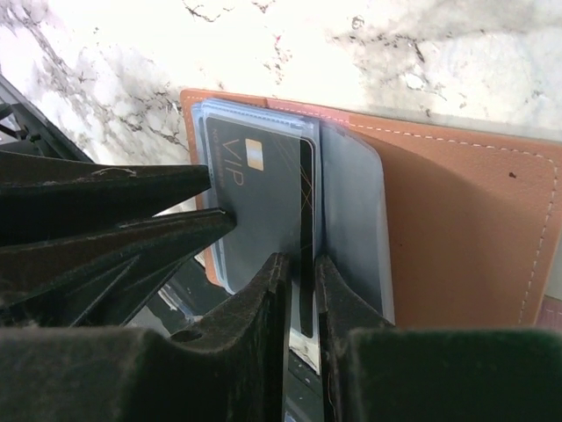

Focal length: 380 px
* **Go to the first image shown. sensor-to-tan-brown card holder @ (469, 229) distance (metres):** 0.097
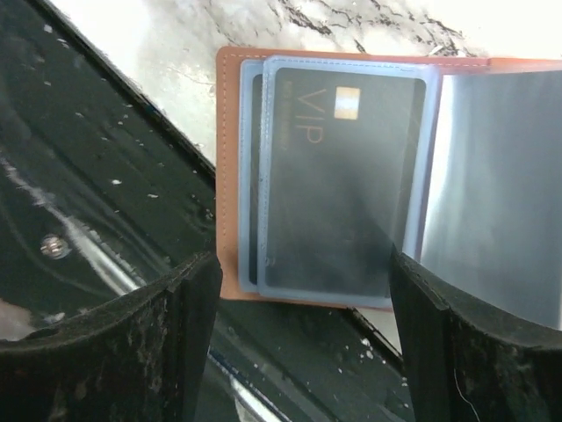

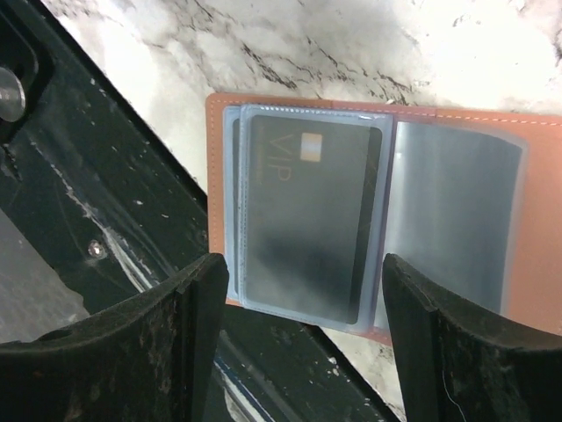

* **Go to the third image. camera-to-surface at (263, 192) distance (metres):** 0.164
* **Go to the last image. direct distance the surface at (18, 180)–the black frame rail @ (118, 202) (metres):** 0.080
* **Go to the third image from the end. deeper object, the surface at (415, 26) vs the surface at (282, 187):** surface at (282, 187)
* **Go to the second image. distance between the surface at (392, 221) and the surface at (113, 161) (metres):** 0.124
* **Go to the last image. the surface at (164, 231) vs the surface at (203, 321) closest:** surface at (203, 321)
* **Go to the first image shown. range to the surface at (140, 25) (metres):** 0.192
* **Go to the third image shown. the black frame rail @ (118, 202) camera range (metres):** 0.226
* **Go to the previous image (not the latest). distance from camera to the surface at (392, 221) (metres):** 0.145
